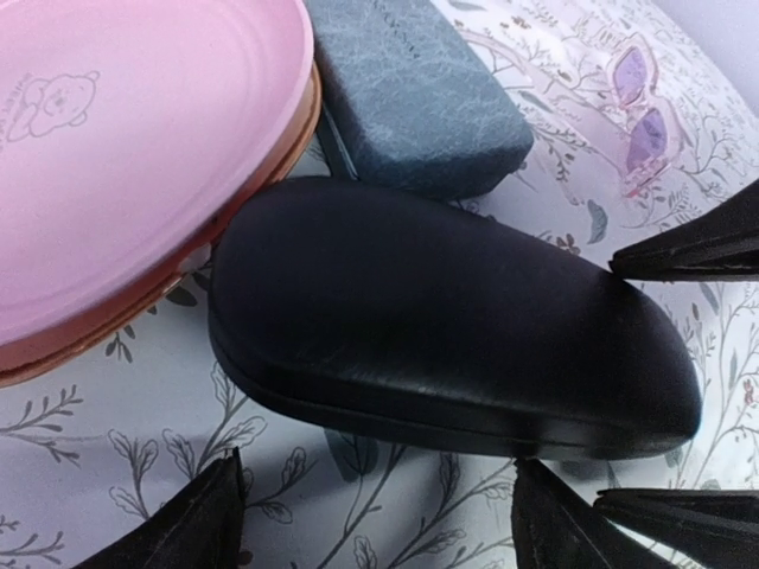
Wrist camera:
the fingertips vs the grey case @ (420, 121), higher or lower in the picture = Lower
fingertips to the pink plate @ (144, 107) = 14.0 cm
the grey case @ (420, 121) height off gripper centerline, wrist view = Up: 8.0 cm
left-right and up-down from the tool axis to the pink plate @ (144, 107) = Left: 8.2 cm and up: 9.1 cm
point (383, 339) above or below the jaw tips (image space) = Above
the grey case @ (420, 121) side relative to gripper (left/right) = Right
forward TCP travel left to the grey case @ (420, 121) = 6.5 cm
